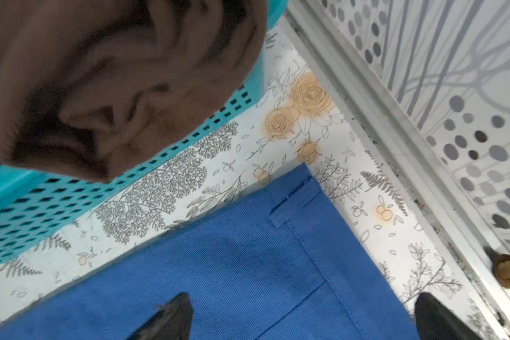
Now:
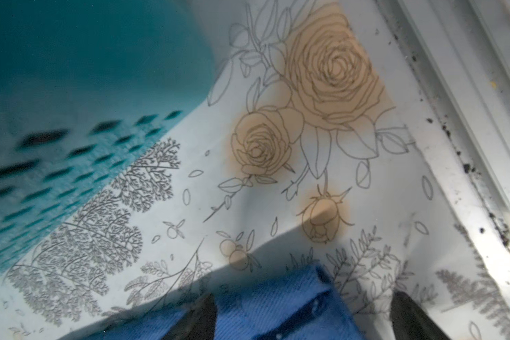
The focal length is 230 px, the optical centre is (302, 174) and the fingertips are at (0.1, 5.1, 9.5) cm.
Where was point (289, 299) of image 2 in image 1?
[292, 179]
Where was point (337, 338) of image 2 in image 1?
[316, 197]
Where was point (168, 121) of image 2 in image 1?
[235, 112]
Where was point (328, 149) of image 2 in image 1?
[310, 123]
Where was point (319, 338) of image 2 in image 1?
[307, 195]
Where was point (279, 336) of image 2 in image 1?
[287, 197]
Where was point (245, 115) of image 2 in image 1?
[272, 110]
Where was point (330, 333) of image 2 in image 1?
[312, 192]
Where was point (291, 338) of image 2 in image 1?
[293, 196]
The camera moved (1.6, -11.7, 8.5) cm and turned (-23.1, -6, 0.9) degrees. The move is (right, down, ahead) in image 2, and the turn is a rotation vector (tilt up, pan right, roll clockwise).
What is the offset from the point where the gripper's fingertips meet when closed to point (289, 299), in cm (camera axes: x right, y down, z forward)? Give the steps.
Match in image 1: (292, 179)
Lens distortion: small
Corrected for the turn = (292, 179) rotated by (23.1, 6, -0.9) degrees = (316, 82)
Parallax in y = 82 - 299 = -217 px
Pixels from centre = 82 - 174 = -92 px
Depth = (focal length * move down - pixels from centre * move ahead) / parallax = (230 * (-11.7) - (-92) * 8.5) / (-217) = (-2691 - (-782)) / (-217) = -1909 / (-217) = 8.8 cm
Right of the camera: about -0.5 cm
Down from the camera: about 4.5 cm
Offset = (right, down, depth) - fingertips = (-0.5, 4.5, 8.8) - (0.1, 5.1, 9.5) = (-0.6, -0.6, -0.7) cm
Would the fingertips close on that exact spot? yes
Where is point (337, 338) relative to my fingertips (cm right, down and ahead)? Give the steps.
Match in image 1: (316, 197)
Lens distortion: small
Corrected for the turn = (316, 197) rotated by (23.1, 6, -0.9) degrees = (342, 101)
Parallax in y = 101 - 338 = -237 px
Pixels from centre = 101 - 174 = -73 px
Depth = (focal length * move down - pixels from centre * move ahead) / parallax = (230 * (-11.7) - (-73) * 8.5) / (-237) = (-2691 - (-620.5)) / (-237) = -2070.5 / (-237) = 8.7 cm
Right of the camera: about 1.3 cm
Down from the camera: about 5.8 cm
Offset = (right, down, depth) - fingertips = (1.3, 5.8, 8.7) - (0.1, 5.1, 9.5) = (1.2, 0.7, -0.8) cm
Would the fingertips close on that exact spot? yes
